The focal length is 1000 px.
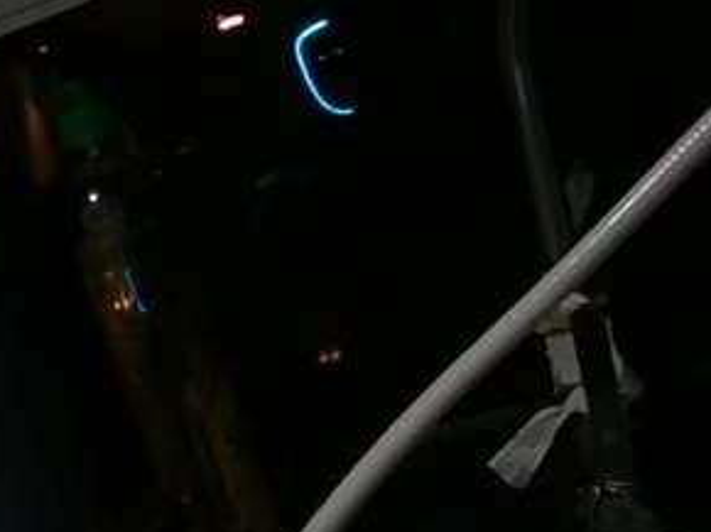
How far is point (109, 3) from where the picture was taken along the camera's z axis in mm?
518

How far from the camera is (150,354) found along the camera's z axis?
17.91 inches

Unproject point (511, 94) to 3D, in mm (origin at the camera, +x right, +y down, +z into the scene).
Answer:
(66, -73, 434)

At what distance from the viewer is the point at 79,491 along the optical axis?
18.20 inches

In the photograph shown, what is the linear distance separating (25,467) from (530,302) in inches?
9.72

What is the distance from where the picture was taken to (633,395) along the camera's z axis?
0.41 metres

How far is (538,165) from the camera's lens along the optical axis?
43.7 cm

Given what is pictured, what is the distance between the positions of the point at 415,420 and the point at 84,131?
0.22 metres

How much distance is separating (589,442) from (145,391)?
203 millimetres

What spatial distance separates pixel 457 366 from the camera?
0.35 metres

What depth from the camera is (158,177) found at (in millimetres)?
478

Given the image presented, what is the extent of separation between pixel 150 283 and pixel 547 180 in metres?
0.19

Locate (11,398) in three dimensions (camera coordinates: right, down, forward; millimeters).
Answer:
(-158, 60, 441)

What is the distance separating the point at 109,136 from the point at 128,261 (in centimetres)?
6.0

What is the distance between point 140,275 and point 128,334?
0.03 meters

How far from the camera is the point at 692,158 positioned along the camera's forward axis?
0.34 meters

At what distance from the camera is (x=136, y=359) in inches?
17.91

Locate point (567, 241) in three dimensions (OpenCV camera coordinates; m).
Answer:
(0.094, -0.011, 0.442)
